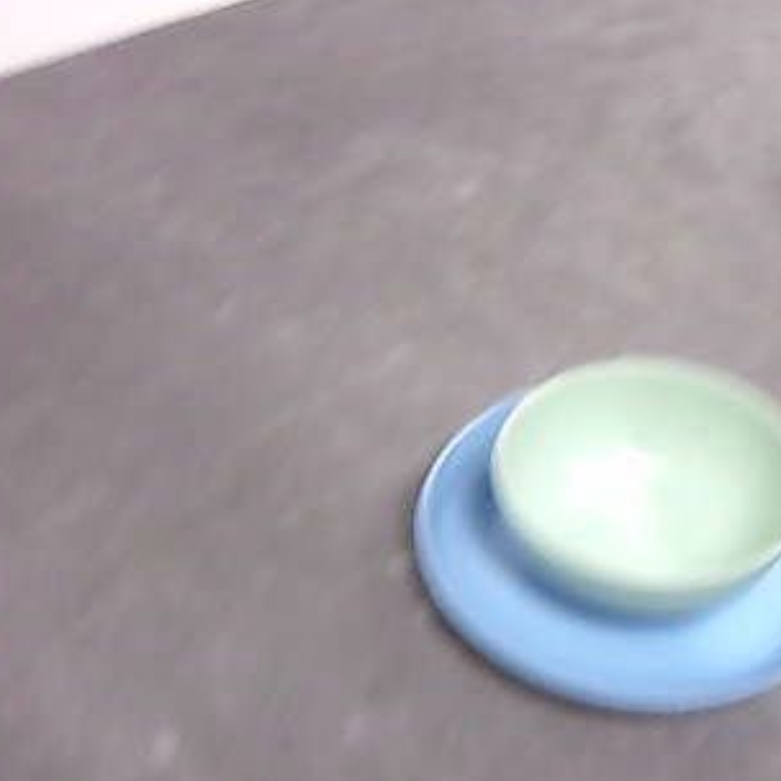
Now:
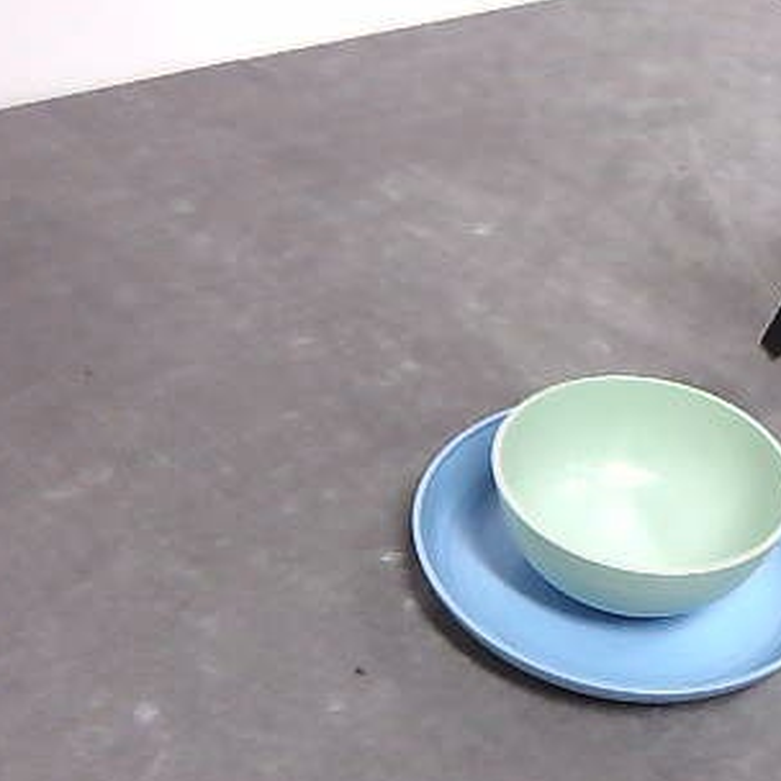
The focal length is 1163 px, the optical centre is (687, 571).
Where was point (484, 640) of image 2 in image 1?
[499, 653]
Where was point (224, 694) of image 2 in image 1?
[241, 725]
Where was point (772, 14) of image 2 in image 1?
out of view
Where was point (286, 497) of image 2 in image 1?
[287, 504]
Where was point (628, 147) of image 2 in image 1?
[614, 85]
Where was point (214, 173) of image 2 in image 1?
[185, 146]
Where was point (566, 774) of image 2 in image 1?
out of view
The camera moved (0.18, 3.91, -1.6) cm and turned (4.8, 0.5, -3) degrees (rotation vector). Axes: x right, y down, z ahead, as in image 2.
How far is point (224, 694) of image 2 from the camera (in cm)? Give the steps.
Same point in image 1: (241, 725)
Lens distortion: small
Without the rotation = (241, 725) rotated by (-4.8, -0.5, 3) degrees = (213, 802)
Disparity in y = 802 - 694 = 108 px
Pixels from centre = 802 - 571 = 231 px
Depth = (focal length × move down - pixels from centre × move ahead) / disparity = (1163 × 3.91 - 231 × (-1.6)) / 108 = (4547.33 - (-369.6)) / 108 = 4916.93 / 108 = 45.5 cm
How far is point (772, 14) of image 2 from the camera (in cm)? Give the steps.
Same point in image 1: out of view, so can't triangulate
Estimated depth ≈ 113.7 cm
